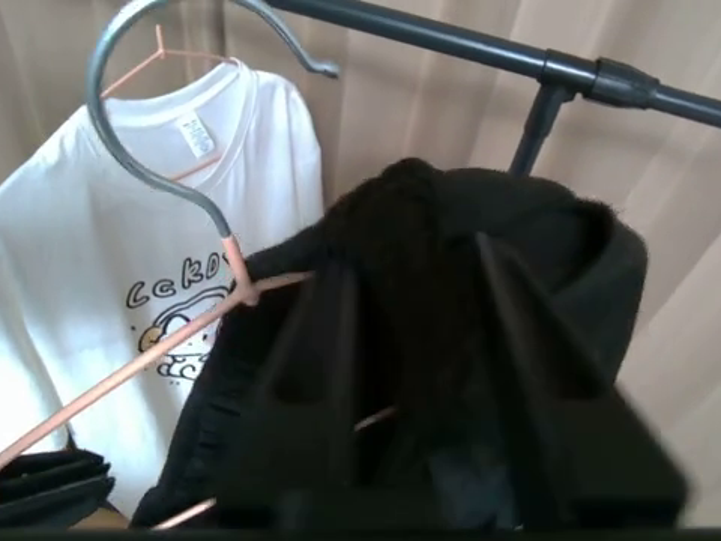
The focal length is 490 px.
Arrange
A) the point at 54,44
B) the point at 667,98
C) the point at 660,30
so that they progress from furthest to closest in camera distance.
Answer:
the point at 54,44
the point at 660,30
the point at 667,98

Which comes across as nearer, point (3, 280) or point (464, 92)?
point (3, 280)

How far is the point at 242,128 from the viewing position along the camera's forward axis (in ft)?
2.001

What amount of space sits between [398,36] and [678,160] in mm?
472

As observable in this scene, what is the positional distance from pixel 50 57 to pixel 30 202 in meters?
0.511

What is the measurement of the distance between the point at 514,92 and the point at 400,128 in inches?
6.91

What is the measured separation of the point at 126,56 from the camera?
0.751 meters

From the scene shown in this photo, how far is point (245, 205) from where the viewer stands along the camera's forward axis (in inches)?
26.54

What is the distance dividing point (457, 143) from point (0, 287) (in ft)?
1.891

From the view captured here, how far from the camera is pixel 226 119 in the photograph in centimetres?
58.0

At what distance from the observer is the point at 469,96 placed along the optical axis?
0.664 m

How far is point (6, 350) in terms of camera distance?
0.461 meters

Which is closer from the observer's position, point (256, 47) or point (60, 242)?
point (60, 242)

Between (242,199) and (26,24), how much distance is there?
0.477 meters

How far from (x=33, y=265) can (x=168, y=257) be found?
0.510 feet

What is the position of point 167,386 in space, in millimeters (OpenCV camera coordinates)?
(-294, 177, 756)

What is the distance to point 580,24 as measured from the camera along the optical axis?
567 millimetres

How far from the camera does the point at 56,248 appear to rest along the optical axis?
469 mm

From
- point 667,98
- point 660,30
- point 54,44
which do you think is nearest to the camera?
point 667,98

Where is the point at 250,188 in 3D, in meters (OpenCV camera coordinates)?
(-0.149, -0.111, 0.666)

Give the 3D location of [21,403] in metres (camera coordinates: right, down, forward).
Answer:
(-0.332, 0.130, 0.488)

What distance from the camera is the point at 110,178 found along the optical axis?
1.609 ft
